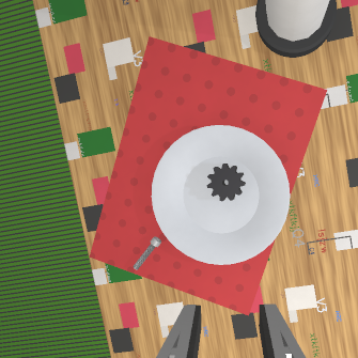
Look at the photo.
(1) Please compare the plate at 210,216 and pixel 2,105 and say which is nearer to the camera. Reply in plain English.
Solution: Between the plate at 210,216 and pixel 2,105, the one closer to the camera is the plate at 210,216.
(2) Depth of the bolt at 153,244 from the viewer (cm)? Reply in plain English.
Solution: In camera coordinates, the bolt at 153,244 has a depth of 45.4 cm.
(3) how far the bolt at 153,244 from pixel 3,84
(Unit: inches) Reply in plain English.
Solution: The bolt at 153,244 and pixel 3,84 are 39.3 in apart.
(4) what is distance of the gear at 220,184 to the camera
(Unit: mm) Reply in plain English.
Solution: The distance between the lens and the gear at 220,184 is 416 mm.
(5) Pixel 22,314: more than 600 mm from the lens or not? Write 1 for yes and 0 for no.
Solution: 1
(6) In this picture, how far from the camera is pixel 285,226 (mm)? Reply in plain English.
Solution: The estimated depth of pixel 285,226 from the camera is 418 mm.
